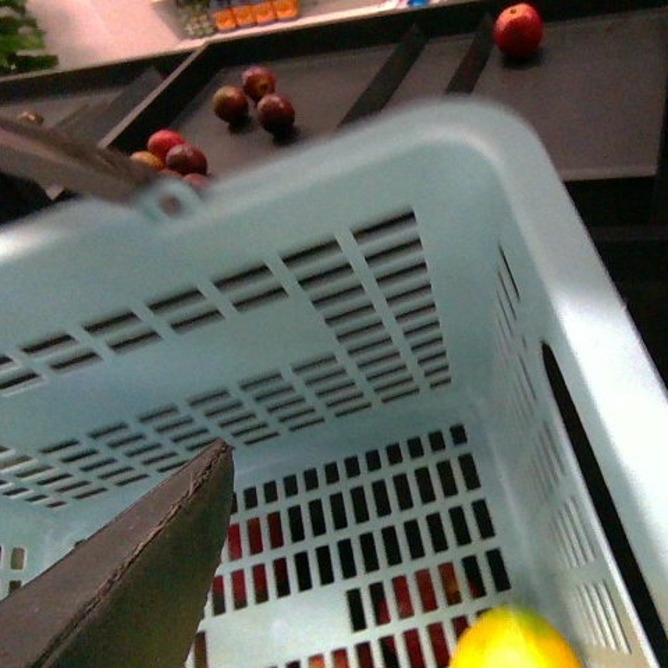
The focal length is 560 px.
in-plane offset from the gripper axis to the lemon at pixel [512, 642] (millimetres; positive means right and up):
(38, -184)
the basket at pixel [429, 210] offset left or right of the jaws (millimetres; positive means right):
-3
tool-frame up/down offset to the basket at pixel [429, 210] (millimetres; count up as positive):
7
depth to the lemon at pixel [512, 642] (millimetres):
260
